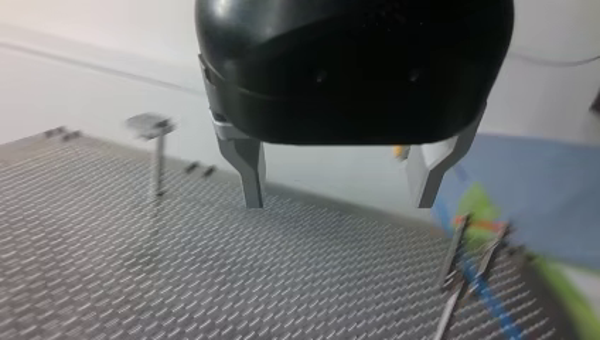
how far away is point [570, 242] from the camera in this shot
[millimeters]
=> 817mm
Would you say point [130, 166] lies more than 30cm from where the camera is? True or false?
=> True
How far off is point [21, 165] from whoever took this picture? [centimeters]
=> 59.1cm
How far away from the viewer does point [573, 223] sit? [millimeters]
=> 864mm
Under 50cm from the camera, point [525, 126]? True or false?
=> False
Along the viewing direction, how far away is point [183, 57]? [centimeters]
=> 136.9cm
